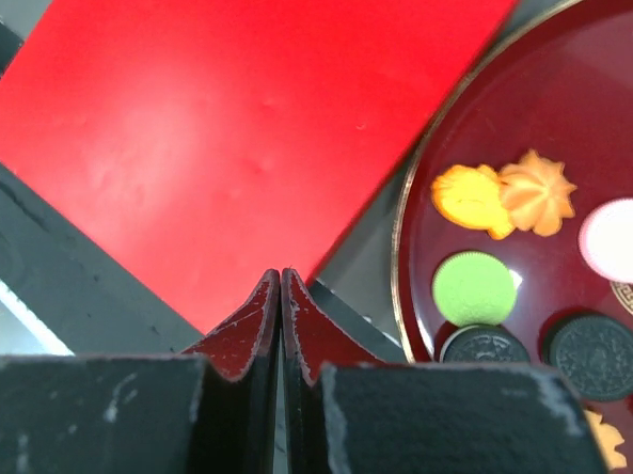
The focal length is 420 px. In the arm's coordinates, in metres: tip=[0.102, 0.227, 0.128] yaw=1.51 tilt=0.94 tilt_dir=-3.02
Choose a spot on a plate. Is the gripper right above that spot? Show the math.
Plate: at (551, 92)
Going straight down, the gripper lands at: (312, 267)
Error right in the picture ≈ 0.126 m
Error up in the picture ≈ 0.097 m
Picture right, in the arm's axes = (cos(yaw), sin(yaw)) = (cos(1.51), sin(1.51)) = (0.061, 0.998)
Picture up, in the arm's axes = (-sin(yaw), cos(yaw)) = (-0.998, 0.061)
Move = error right × picture right + error up × picture up = 0.126 × (0.061, 0.998) + 0.097 × (-0.998, 0.061) = (-0.089, 0.132) m
New position = tip + move = (0.102, 0.227) + (-0.089, 0.132) = (0.013, 0.359) m
Distance to move = √((-0.089)² + 0.132²) = 0.159 m
Lined up (within 0.02 m)? 0.159 ≥ 0.02, so no
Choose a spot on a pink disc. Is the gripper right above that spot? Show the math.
Pink disc: at (605, 238)
Going straight down, the gripper lands at: (312, 267)
Error right in the picture ≈ 0.150 m
Error up in the picture ≈ 0.015 m
Picture right, in the arm's axes = (cos(yaw), sin(yaw)) = (cos(1.51), sin(1.51)) = (0.061, 0.998)
Picture up, in the arm's axes = (-sin(yaw), cos(yaw)) = (-0.998, 0.061)
Move = error right × picture right + error up × picture up = 0.150 × (0.061, 0.998) + 0.015 × (-0.998, 0.061) = (-0.006, 0.151) m
New position = tip + move = (0.102, 0.227) + (-0.006, 0.151) = (0.096, 0.378) m
Distance to move = √((-0.006)² + 0.151²) = 0.151 m
Lined up (within 0.02 m)? 0.151 ≥ 0.02, so no
